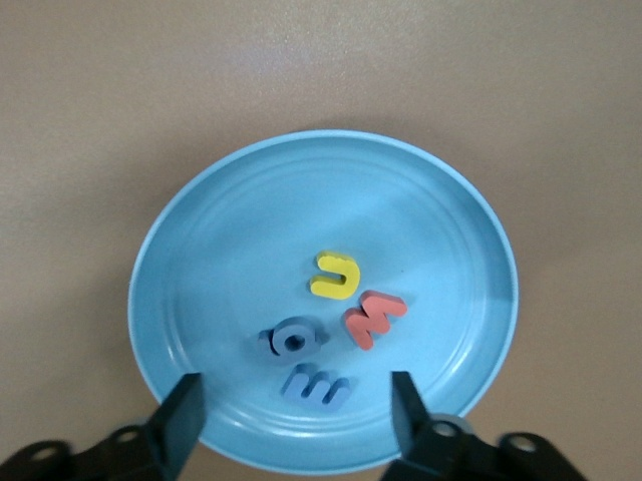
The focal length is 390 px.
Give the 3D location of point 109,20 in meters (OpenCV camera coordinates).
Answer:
(-0.092, -0.096, 0.167)

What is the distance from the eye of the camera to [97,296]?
0.685 ft

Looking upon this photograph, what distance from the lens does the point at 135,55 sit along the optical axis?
0.172 meters

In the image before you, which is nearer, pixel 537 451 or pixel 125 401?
pixel 537 451

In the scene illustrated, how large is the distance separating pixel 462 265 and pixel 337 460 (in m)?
0.139

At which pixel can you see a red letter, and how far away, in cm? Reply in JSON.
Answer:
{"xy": [372, 318], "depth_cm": 21.6}

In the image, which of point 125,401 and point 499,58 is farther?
point 125,401

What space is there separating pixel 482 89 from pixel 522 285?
0.114m

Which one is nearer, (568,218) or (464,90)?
(464,90)

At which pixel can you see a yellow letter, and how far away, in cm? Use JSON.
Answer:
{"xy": [351, 276], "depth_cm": 20.5}

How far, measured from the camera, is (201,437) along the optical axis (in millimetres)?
214

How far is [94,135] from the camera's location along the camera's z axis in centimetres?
18.2

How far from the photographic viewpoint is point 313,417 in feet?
0.785

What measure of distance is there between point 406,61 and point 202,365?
0.631 ft

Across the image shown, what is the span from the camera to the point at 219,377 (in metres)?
0.224

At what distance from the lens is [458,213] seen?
0.196 m

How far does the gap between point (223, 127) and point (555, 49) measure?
0.536ft

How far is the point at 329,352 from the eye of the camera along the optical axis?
22.8 centimetres

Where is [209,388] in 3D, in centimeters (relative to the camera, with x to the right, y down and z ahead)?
(-6.6, 8.4, 22.3)
